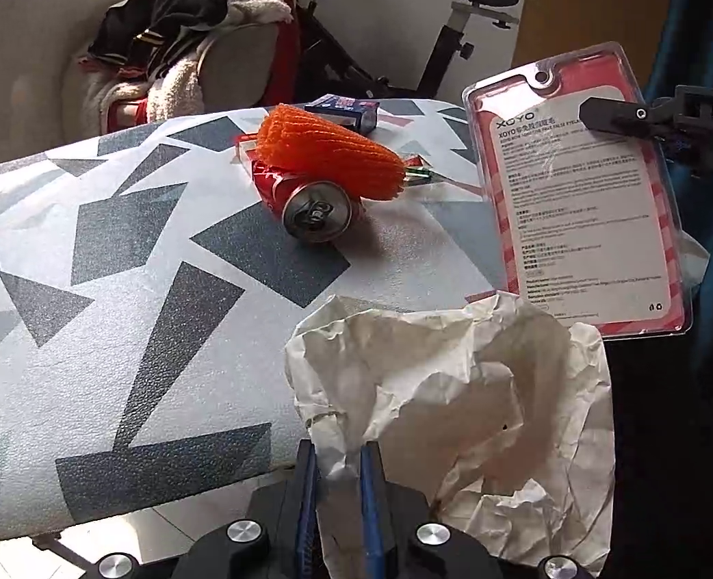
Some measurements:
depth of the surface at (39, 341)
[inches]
8.8 in.
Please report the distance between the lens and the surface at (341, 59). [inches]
48.7 in.
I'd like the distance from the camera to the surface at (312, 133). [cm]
29.2 cm.
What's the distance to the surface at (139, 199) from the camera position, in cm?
37.5 cm.
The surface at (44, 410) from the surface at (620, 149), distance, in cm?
34.8 cm.
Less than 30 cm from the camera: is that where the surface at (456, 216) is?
No.
